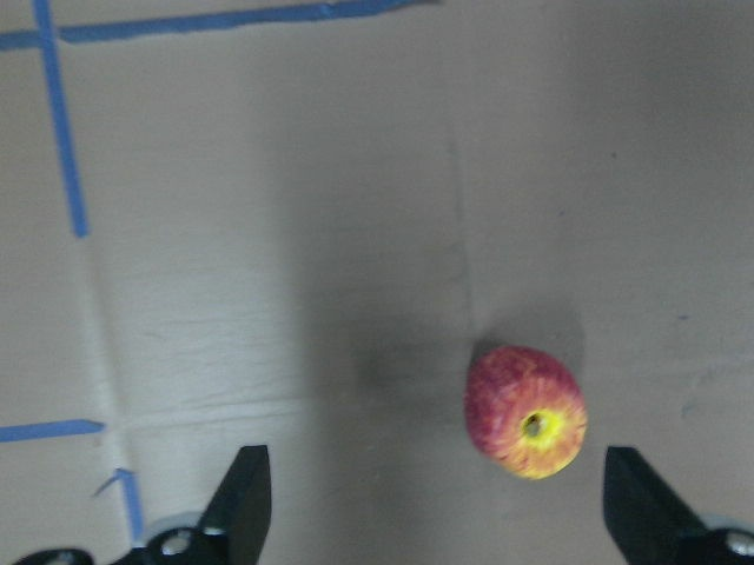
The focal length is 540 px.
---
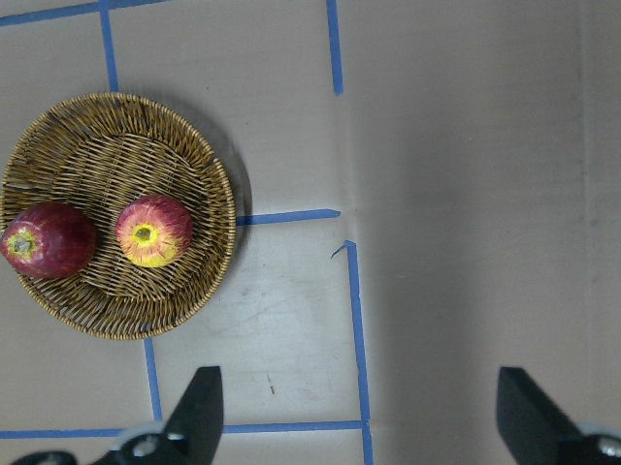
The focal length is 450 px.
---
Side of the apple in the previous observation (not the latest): right.
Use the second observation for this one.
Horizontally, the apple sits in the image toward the left.
